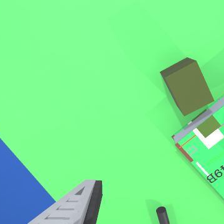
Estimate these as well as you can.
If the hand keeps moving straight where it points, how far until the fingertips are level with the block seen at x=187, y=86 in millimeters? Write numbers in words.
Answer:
one hundred eighty millimetres
